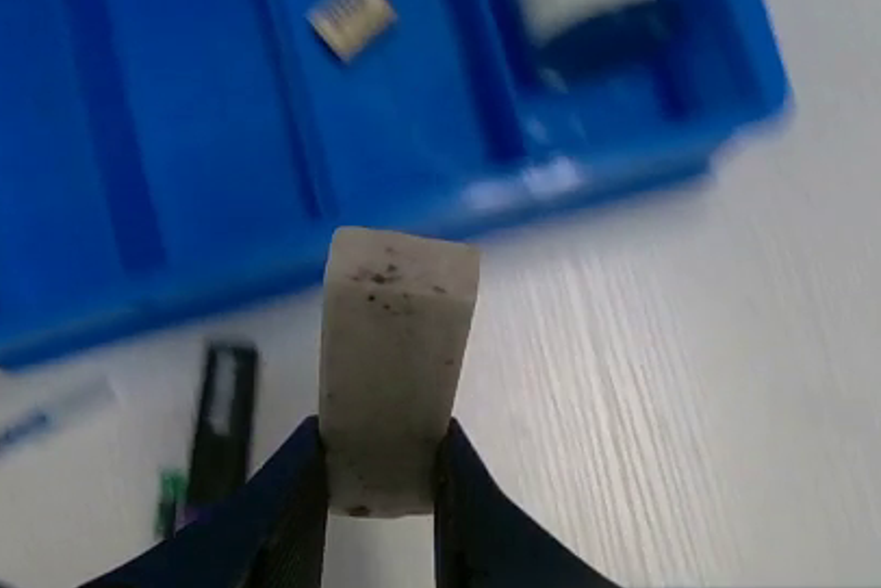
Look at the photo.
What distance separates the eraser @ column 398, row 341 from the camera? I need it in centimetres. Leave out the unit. 11.7
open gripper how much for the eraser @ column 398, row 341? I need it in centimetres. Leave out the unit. 2.0
